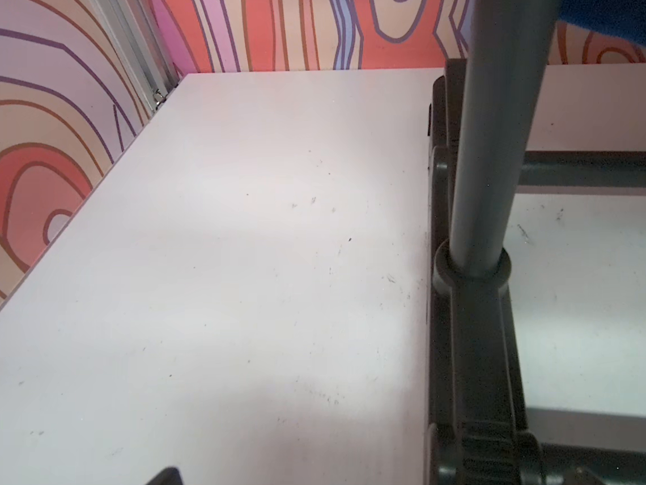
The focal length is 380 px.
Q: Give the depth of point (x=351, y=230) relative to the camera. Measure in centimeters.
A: 23.7 cm
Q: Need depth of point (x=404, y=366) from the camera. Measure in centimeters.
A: 17.3 cm
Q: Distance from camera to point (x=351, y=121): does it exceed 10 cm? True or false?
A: true
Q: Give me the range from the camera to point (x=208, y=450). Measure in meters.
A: 0.165 m
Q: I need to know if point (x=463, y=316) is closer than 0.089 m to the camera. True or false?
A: false
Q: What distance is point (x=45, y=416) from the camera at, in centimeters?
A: 18.9 cm
